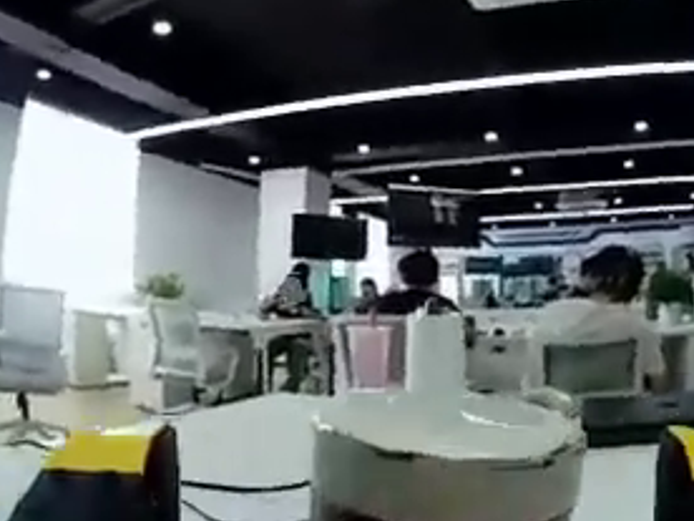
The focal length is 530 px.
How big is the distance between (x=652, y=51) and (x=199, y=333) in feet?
12.49

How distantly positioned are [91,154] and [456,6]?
12.142ft

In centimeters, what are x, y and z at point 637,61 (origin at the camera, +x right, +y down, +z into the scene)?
(217.6, -147.0, 336.7)

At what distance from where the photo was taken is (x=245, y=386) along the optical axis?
3503mm

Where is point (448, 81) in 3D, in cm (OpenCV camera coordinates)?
(76.3, -135.3, 381.8)

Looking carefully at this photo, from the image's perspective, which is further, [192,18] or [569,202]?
[569,202]

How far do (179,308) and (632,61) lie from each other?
3730 millimetres

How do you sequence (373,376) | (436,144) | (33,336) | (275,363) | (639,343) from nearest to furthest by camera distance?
(373,376)
(639,343)
(33,336)
(275,363)
(436,144)

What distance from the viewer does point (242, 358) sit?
3.51 m

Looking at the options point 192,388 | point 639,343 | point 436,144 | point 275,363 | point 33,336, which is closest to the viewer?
point 639,343

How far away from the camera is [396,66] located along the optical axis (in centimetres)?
403.2

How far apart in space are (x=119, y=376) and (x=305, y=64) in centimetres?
303.7

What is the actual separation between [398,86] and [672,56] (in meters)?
2.25

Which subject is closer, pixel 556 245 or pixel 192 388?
pixel 192 388

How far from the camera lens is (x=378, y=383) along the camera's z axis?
1.03 m

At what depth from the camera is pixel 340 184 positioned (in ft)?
17.86

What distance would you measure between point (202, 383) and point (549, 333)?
2.14 m

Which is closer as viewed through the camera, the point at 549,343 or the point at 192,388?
the point at 549,343

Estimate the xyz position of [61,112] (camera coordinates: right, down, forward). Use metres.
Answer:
(-2.809, -1.336, 4.480)

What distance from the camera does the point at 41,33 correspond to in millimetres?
3154

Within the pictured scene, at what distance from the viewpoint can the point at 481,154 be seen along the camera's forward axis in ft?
15.73

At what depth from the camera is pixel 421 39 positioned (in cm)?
359.3

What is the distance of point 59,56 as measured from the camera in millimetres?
3498
